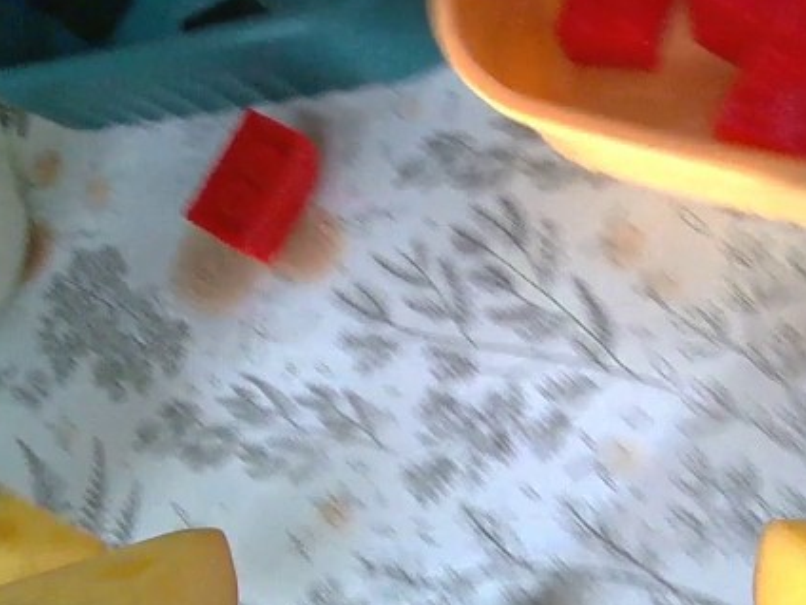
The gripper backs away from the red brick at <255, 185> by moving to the right.
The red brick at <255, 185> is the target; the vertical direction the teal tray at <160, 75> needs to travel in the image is down.
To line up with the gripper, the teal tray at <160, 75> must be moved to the right in this image.
